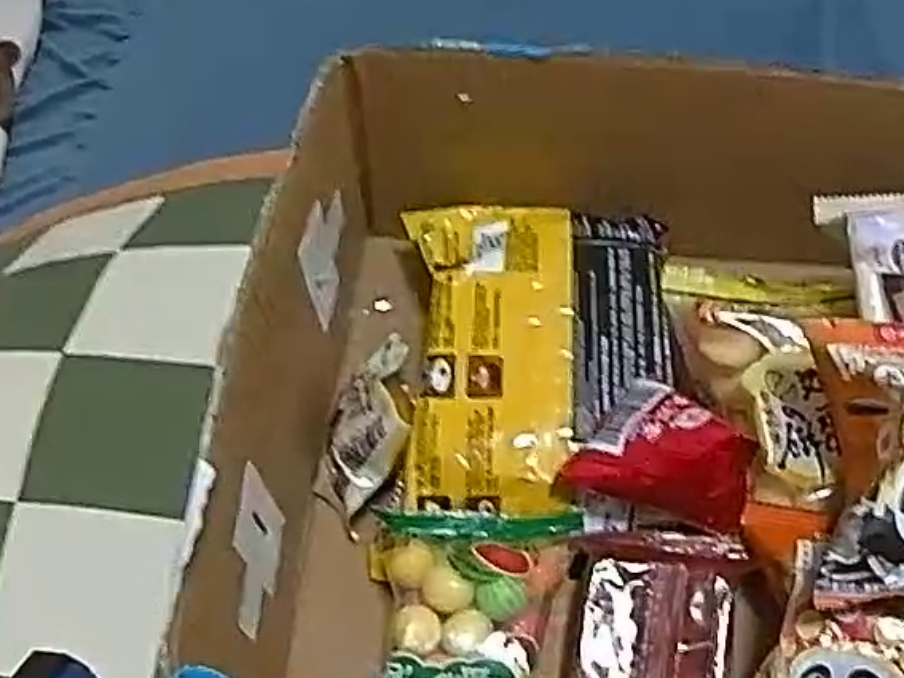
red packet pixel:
[659, 457]
